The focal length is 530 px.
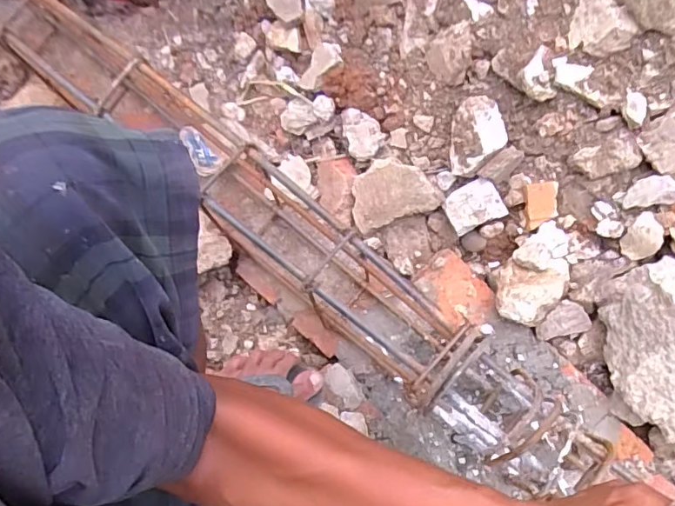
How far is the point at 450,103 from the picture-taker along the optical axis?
2.413 ft

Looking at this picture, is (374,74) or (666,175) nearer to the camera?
(666,175)

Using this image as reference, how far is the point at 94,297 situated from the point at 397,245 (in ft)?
1.592

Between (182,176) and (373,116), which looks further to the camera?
(373,116)

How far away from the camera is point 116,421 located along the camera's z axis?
0.848 ft

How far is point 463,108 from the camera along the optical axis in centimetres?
70.1

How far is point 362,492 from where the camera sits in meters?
0.321

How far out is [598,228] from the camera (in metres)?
0.661

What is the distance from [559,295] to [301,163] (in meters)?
0.408

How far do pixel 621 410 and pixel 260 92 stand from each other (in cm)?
67.5

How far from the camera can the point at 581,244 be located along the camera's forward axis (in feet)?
2.227

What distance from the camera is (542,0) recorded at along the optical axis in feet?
2.235

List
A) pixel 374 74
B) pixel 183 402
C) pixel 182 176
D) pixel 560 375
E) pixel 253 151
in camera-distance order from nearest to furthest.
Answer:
pixel 183 402
pixel 182 176
pixel 253 151
pixel 560 375
pixel 374 74

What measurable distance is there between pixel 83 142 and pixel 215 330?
1.510 feet

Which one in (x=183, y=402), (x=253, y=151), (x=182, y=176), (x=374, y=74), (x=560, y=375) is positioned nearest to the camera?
(x=183, y=402)

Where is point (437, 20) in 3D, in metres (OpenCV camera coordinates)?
(0.139, -0.310, 0.746)

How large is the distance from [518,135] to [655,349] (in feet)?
1.067

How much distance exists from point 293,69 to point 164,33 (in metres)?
0.227

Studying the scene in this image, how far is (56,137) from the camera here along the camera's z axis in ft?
1.026

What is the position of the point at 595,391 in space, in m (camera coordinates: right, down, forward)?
(0.350, 0.188, 0.668)

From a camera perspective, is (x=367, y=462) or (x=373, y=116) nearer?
(x=367, y=462)

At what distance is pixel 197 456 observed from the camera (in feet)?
1.055

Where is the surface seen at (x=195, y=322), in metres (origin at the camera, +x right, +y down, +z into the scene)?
(-0.102, 0.052, 0.398)
